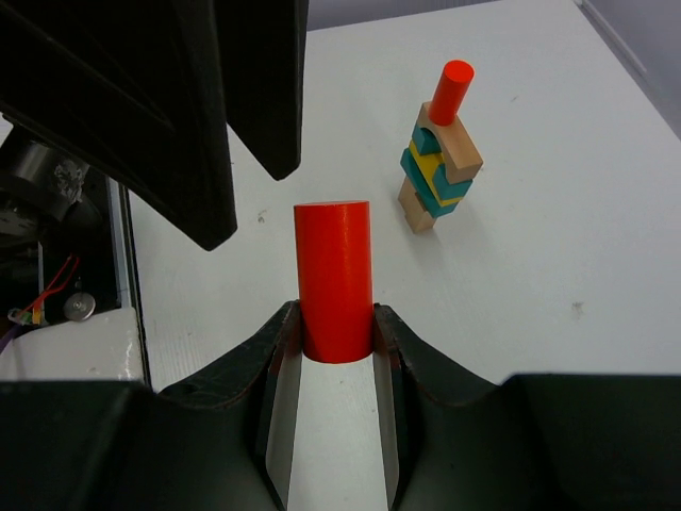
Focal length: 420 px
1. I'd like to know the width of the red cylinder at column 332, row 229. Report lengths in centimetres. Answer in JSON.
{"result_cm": 2}
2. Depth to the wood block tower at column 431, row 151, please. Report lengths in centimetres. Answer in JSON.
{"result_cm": 40}
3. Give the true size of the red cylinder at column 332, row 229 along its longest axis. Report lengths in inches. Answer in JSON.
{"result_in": 2}
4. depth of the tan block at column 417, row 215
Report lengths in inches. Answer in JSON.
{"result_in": 18}
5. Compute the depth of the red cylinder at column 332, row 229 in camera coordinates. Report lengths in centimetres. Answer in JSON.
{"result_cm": 13}
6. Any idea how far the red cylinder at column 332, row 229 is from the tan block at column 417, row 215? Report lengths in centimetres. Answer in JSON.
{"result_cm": 33}
